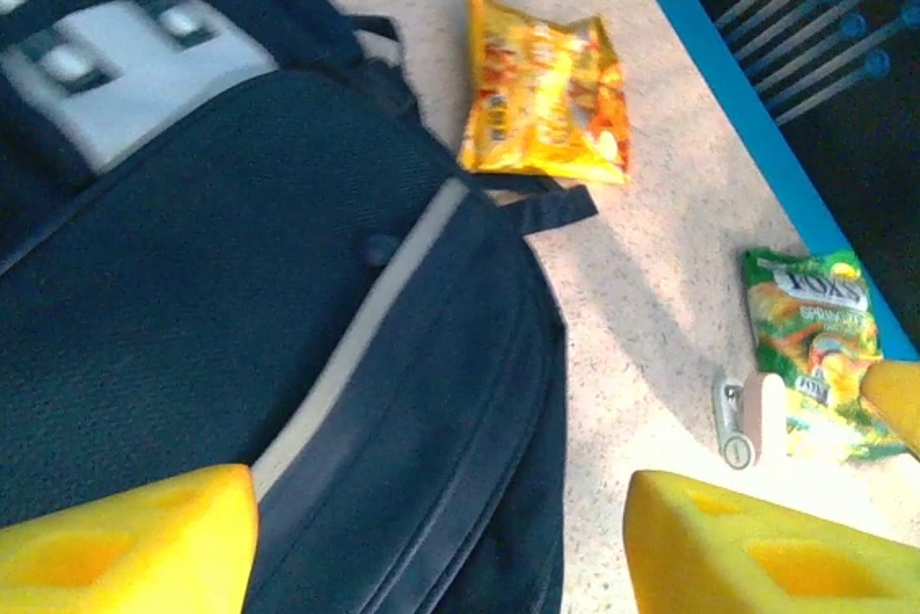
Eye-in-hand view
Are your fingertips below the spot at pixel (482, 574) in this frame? no
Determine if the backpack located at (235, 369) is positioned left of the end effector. yes
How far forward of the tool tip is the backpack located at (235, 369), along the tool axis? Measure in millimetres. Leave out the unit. 106
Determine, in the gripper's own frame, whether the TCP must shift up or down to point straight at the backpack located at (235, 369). down
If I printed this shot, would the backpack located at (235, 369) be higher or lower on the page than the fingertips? higher
